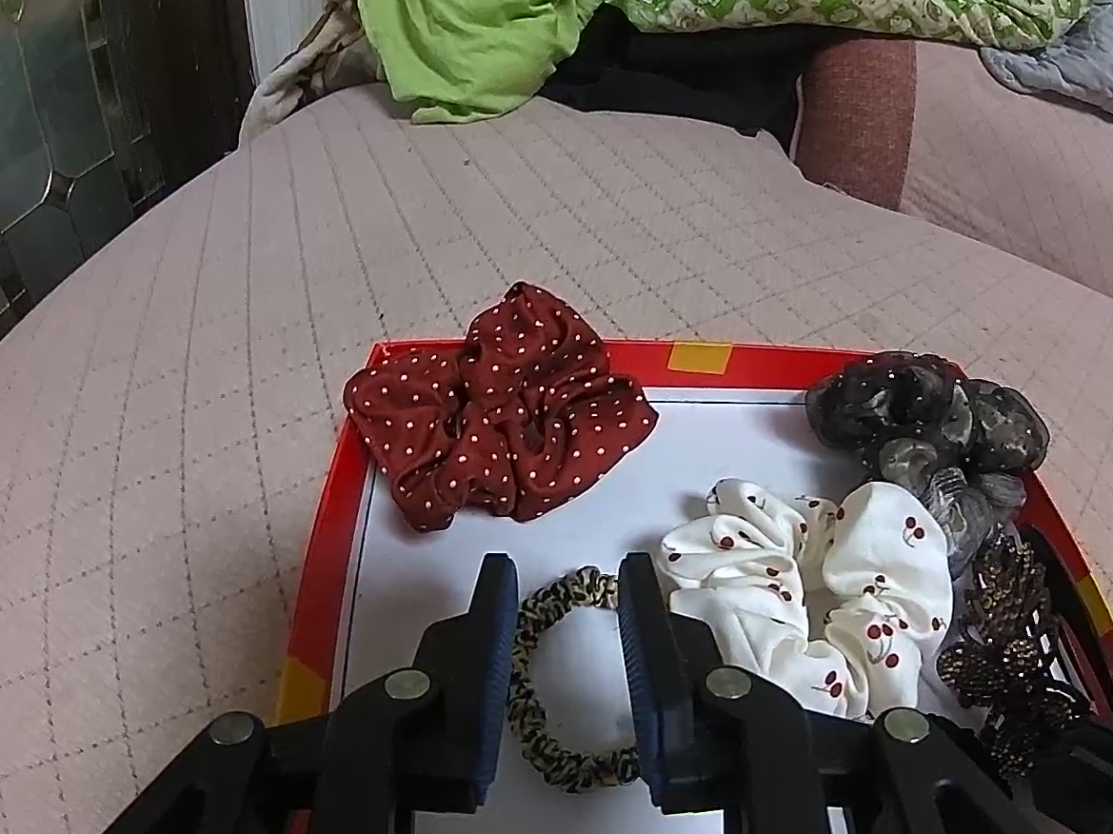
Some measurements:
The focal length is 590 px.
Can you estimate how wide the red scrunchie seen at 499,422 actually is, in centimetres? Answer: About 8.3 centimetres, judging by the image.
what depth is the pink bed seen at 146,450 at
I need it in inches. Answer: That's 8.1 inches.
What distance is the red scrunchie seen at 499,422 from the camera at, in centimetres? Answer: I'd estimate 17.7 centimetres.
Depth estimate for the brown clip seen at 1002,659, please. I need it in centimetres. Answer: I'd estimate 12.8 centimetres.
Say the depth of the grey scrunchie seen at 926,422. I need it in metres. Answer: Roughly 0.177 metres from the viewpoint.
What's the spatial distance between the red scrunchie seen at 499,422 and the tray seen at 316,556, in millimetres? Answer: Somewhere around 67 millimetres.
